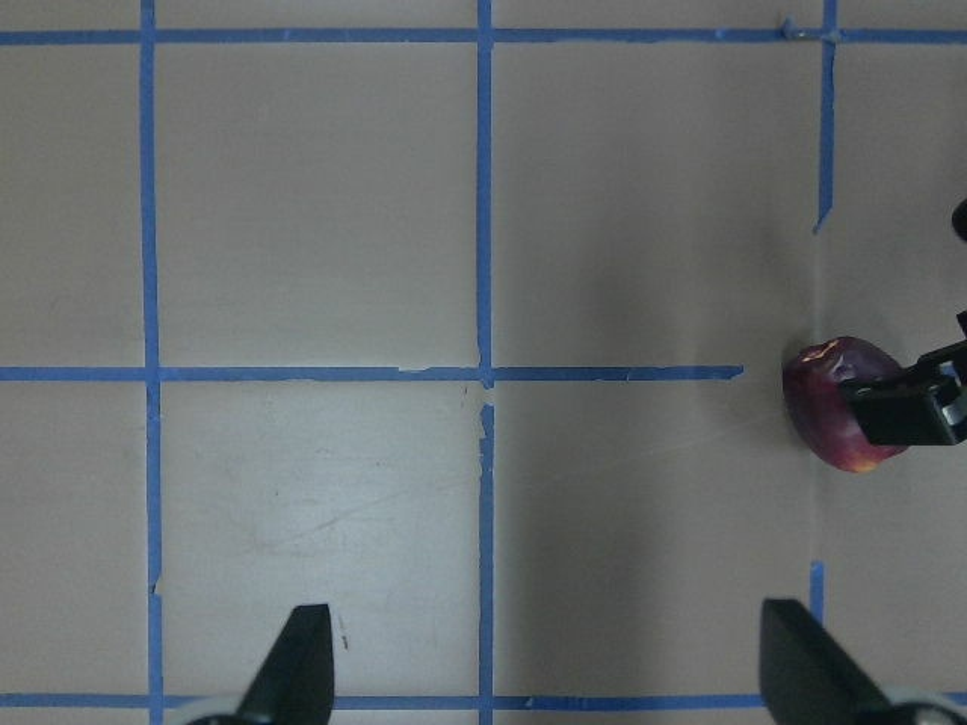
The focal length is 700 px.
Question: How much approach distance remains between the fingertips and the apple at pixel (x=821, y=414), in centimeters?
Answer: Something like 29 cm.

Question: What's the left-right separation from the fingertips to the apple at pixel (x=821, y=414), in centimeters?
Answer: Around 20 cm right.

